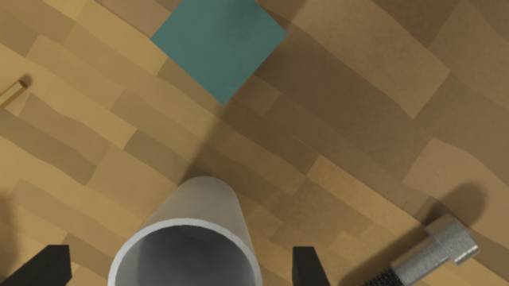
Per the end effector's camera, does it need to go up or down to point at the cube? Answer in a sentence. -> In the wrist camera image, pointing straight at the cube requires the gripper to move up.
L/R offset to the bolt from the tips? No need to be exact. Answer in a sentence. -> Relative to the jaws, the side-to-side position of the bolt is 5 in right.
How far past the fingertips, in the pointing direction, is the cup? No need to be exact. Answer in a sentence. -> The approach-axis offset between the TCP and the cup is 5 in.
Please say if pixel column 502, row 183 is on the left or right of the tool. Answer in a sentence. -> Relative to the end effector, pixel column 502, row 183 falls on the right.
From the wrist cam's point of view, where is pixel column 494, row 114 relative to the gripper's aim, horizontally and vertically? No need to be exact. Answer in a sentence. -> Getting the TCP in line with pixel column 494, row 114 takes 7 in right and 1 in up.
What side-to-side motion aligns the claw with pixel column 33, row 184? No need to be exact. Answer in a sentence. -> Laterally, pixel column 33, row 184 lies away from the gripper tips by 5 in left.
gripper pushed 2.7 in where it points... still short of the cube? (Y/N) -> Y
